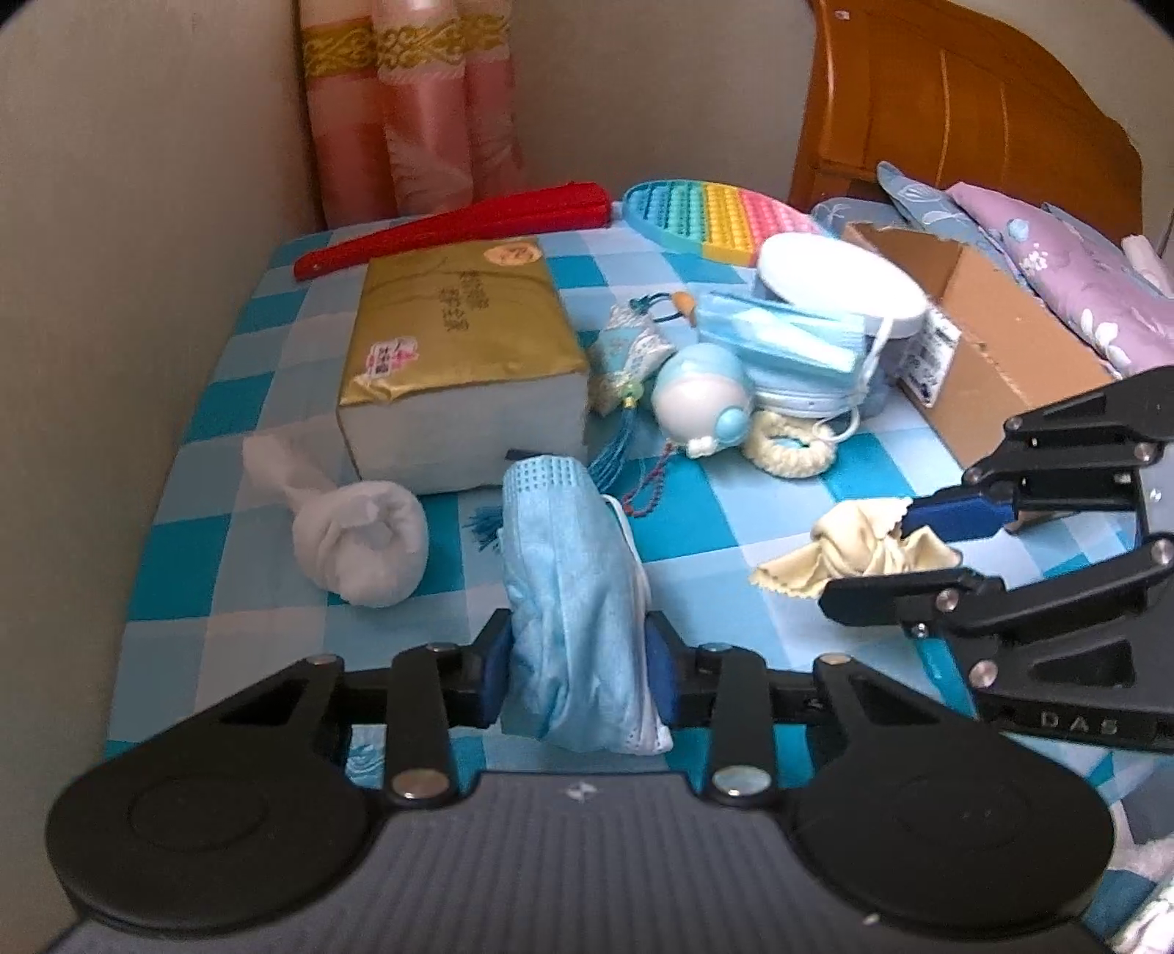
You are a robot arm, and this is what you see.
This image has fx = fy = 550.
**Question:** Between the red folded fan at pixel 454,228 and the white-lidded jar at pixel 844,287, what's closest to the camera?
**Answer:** The white-lidded jar is in front.

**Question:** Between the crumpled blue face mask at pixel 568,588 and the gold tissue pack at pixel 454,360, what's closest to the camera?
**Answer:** The crumpled blue face mask is in front.

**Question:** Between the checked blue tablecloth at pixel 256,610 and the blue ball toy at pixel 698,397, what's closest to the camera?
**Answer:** The checked blue tablecloth is in front.

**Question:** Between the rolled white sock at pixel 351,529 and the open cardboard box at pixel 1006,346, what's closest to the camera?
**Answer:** The rolled white sock is in front.

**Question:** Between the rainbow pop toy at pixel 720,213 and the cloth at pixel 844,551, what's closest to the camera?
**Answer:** The cloth is in front.

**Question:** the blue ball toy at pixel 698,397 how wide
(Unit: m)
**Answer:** Approximately 0.045 metres.

